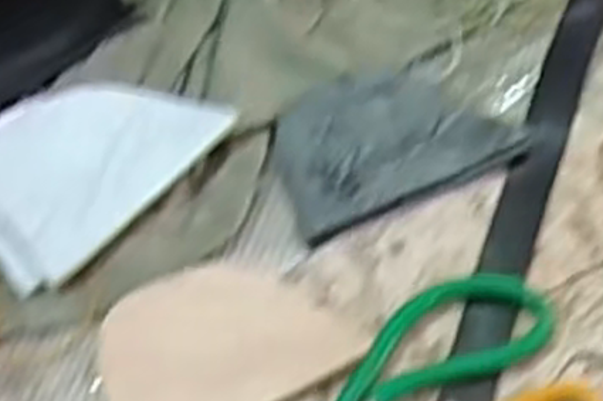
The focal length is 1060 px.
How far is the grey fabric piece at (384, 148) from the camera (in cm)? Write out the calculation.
Edge pixels: (295, 227), (526, 130)
Physical size ≈ 13.2 cm
Size in pixels = √((526 − 295)² + (227 − 130)²) = 251 px
Depth = focal length × physical size / size in pixels = 1060 × 13.2 / 251 = 55.7 cm
